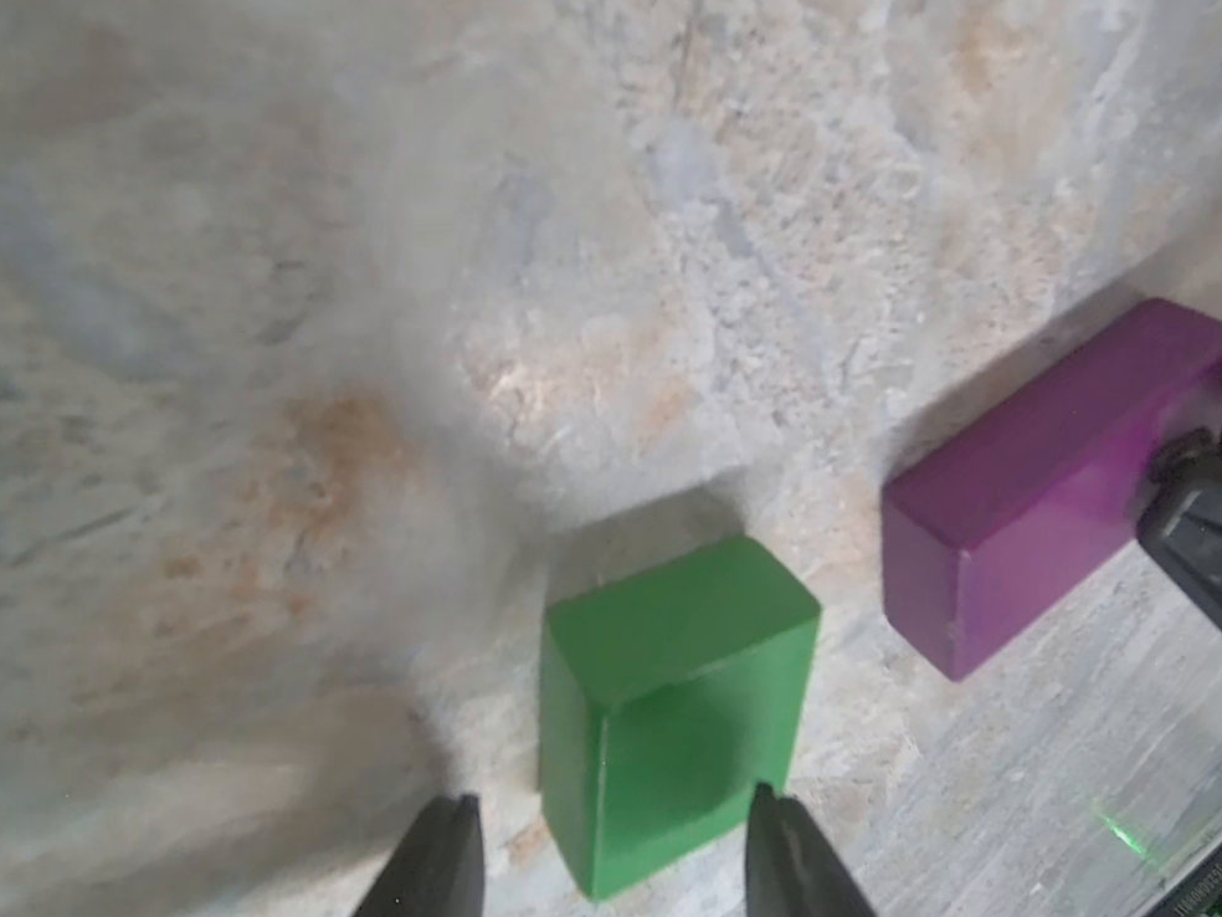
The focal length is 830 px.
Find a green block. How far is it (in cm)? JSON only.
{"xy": [674, 643], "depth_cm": 8.6}
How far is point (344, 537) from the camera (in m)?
0.072
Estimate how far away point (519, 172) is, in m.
0.067
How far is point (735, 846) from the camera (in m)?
0.135
